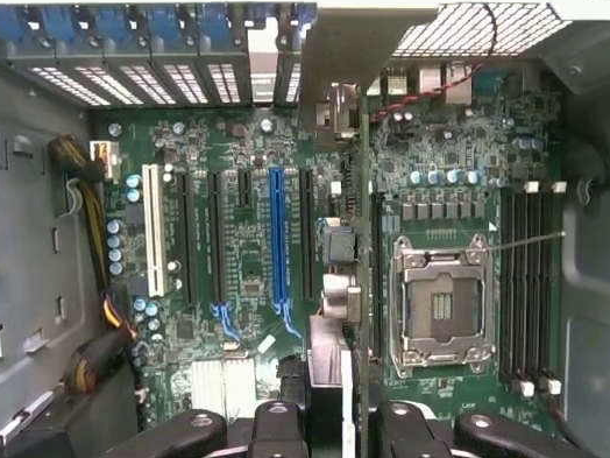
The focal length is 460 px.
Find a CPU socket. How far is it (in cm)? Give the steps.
Position in the image: (439, 287)
Edges: (440, 249), (443, 364)
Apparent span = sqrt((443 - 440)^2 + (364 - 249)^2) = 115 px
Real span ≈ 8.4 cm
Depth = focal length * real span / apparent span = 460 * 8.4 / 115 = 33.6 cm
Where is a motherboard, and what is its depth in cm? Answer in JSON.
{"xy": [227, 203], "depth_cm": 31.3}
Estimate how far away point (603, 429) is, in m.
0.30
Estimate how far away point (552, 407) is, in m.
0.33
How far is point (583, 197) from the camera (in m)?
0.31
